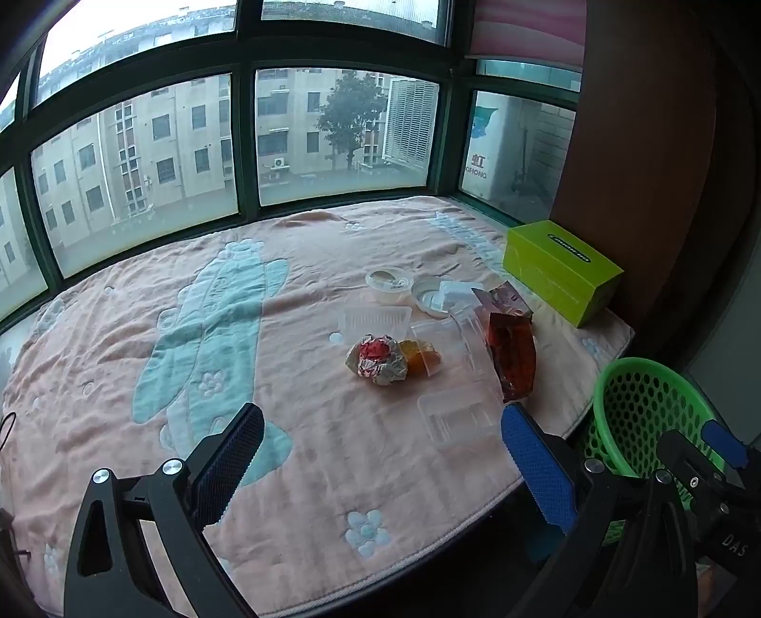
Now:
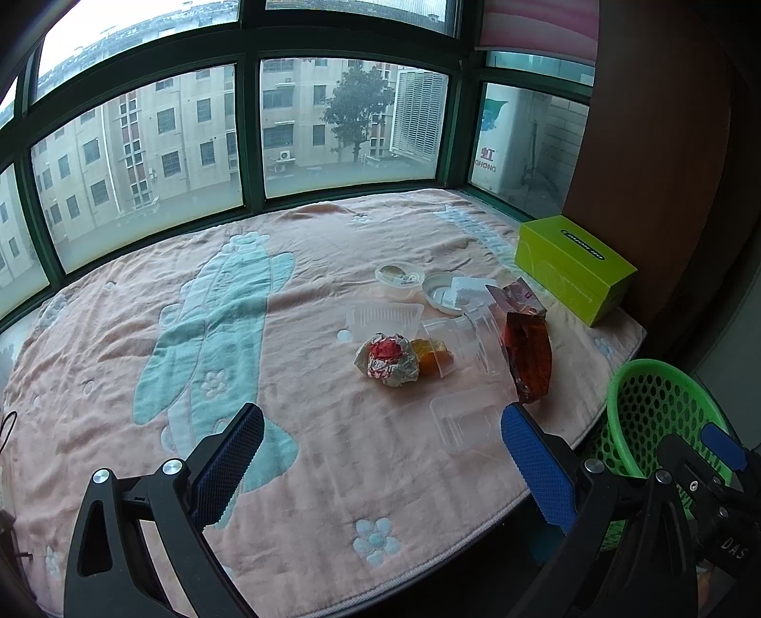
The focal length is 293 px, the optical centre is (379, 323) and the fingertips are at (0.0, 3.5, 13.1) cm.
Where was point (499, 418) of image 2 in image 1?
[491, 417]
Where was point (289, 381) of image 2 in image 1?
[284, 381]
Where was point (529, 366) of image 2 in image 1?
[513, 365]
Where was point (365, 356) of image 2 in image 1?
[355, 356]
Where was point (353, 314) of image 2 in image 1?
[345, 318]
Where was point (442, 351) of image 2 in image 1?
[429, 351]
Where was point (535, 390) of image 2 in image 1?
[520, 387]
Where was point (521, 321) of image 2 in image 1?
[505, 321]
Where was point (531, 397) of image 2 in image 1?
[515, 394]
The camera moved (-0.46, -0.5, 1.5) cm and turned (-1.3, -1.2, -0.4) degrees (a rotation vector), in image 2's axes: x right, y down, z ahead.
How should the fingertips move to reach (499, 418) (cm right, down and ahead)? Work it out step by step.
Same point in image 1: (491, 417)
Lens distortion: too large to triangulate
Depth by eye ≈ 28.0 cm
Right of the camera ≈ 12.7 cm
Down from the camera ≈ 10.1 cm
From the fingertips = (right, down, depth) − fingertips = (12.7, 10.1, 28.0) − (0.0, 3.5, 13.1) = (12.7, 6.6, 14.9) cm
Is that point where the fingertips would close? no
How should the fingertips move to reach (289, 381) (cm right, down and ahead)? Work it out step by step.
Same point in image 1: (284, 381)
Lens distortion: small
Without the rotation = (284, 381) rotated by (1.3, 1.2, 0.4) degrees = (291, 373)
Disparity in y = 373 − 381 = -8 px, too small to triangulate
Depth by eye ≈ 30.6 cm
Right of the camera ≈ -9.8 cm
Down from the camera ≈ 6.3 cm
From the fingertips = (right, down, depth) − fingertips = (-9.8, 6.3, 30.6) − (0.0, 3.5, 13.1) = (-9.8, 2.8, 17.5) cm
Is that point where the fingertips would close? no
